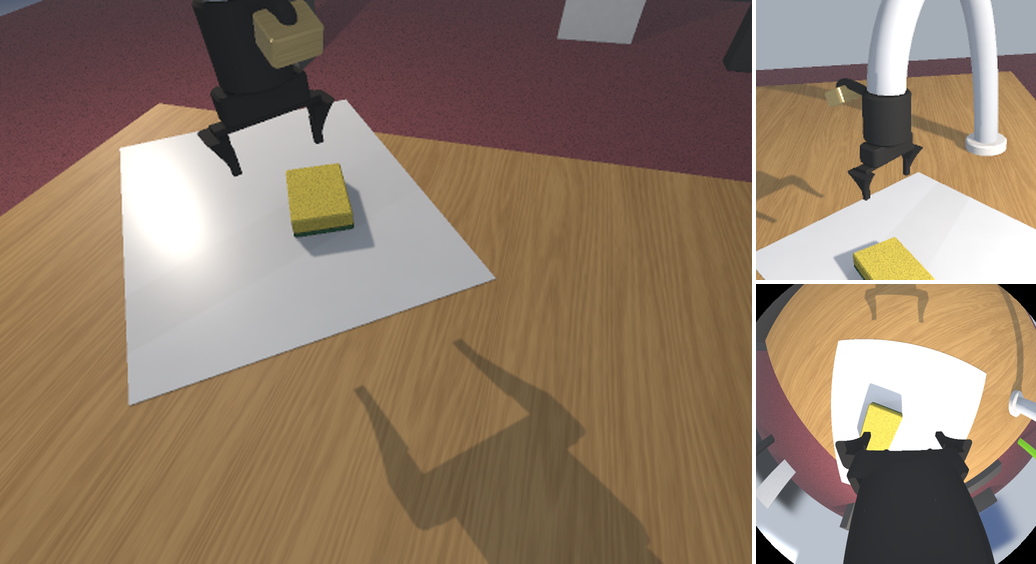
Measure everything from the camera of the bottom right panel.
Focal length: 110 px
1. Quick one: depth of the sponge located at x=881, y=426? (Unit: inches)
8.8 in
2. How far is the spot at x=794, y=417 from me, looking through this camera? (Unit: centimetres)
121.5 cm
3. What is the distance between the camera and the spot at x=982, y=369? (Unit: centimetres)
18.2 cm
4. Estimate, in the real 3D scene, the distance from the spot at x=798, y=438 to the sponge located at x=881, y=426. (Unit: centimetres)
208.7 cm
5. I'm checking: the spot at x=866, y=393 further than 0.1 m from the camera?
Yes
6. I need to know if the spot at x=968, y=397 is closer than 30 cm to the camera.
Yes
